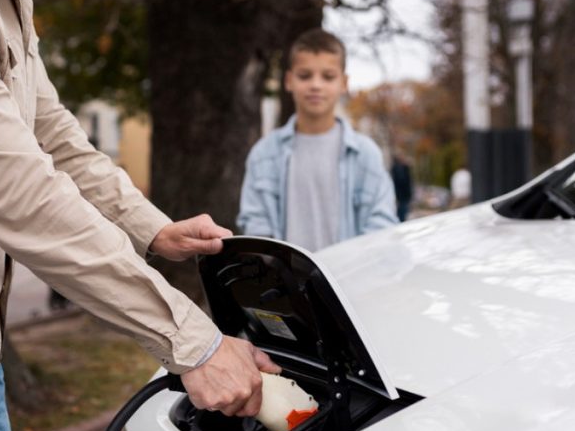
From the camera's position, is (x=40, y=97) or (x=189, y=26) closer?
(x=40, y=97)

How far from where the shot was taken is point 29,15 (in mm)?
1715

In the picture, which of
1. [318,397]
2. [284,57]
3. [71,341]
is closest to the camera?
[318,397]

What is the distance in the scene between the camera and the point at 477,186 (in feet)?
33.8

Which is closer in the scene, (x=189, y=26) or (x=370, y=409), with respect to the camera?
(x=370, y=409)

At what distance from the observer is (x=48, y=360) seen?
5.34m

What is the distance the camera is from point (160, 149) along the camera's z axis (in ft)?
22.7

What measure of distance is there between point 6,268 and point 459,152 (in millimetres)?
55709

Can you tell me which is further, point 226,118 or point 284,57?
point 284,57

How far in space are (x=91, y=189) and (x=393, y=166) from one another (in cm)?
1375

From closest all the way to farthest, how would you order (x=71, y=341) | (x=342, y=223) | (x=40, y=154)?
(x=40, y=154) < (x=342, y=223) < (x=71, y=341)

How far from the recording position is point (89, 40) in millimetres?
14649

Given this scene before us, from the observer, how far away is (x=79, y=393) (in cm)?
465

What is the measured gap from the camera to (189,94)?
6717 millimetres

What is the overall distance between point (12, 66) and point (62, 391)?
3286mm

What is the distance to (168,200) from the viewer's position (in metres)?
6.87

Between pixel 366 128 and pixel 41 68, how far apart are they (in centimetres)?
5156

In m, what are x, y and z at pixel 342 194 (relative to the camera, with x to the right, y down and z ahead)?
(0.23, -0.09, 3.63)

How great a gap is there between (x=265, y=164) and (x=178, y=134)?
317 cm

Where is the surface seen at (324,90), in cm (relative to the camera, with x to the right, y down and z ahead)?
(15, -52, 367)

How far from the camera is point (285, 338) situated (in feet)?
6.12

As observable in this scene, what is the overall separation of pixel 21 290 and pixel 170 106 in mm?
5164

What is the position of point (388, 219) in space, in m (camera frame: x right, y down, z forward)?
(0.41, 0.02, 3.59)
